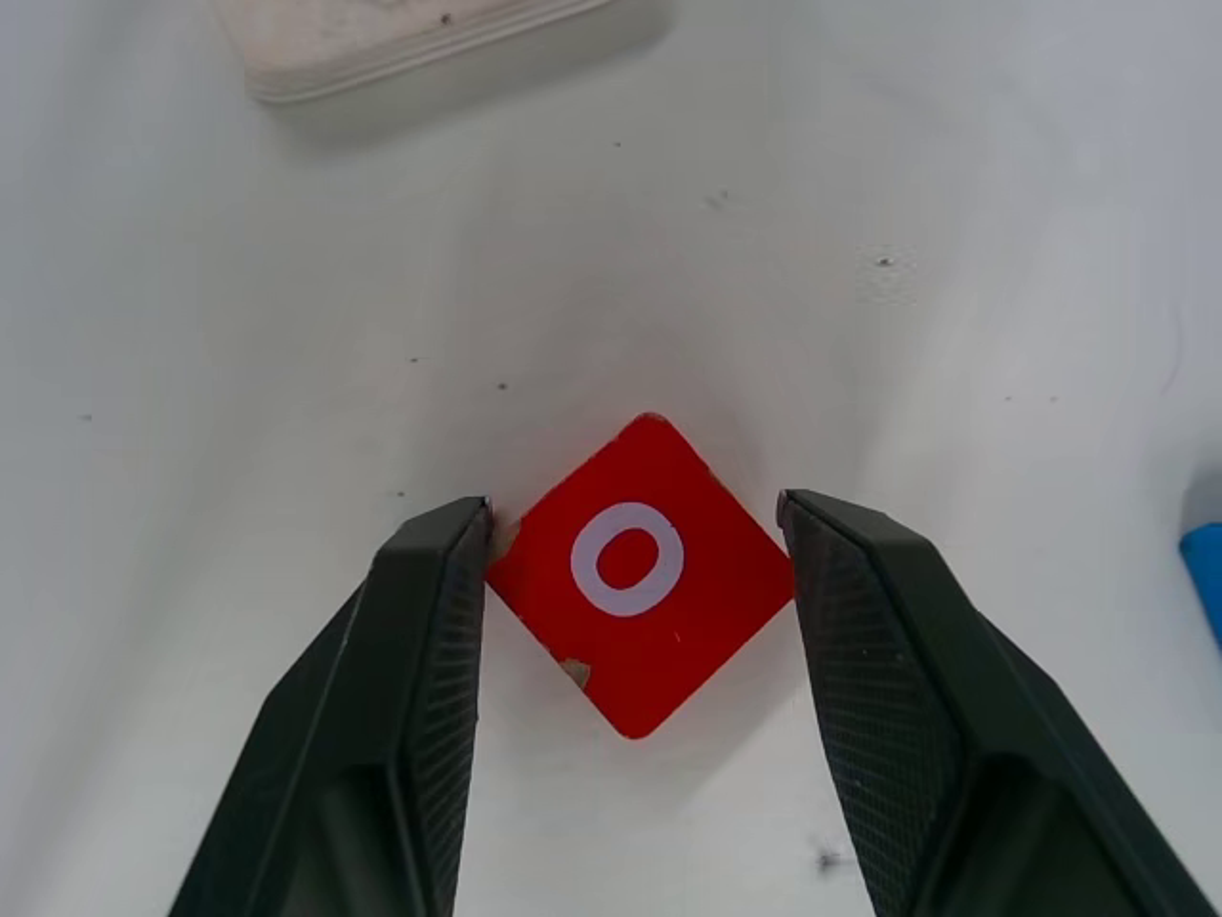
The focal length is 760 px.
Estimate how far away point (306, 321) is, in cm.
10.7
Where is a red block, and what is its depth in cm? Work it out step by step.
Pixel: (638, 572)
Edges: (561, 482), (721, 664)
Apparent size = √((721 − 561)² + (664 − 482)²) = 242 px
Physical size ≈ 3.4 cm
Distance from the camera = focal length × physical size / apparent size = 760 × 3.4 / 242 = 10.7 cm
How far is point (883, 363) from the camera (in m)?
0.116
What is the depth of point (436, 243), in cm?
10.9
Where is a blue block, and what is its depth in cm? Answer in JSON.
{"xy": [1203, 543], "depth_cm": 11.8}
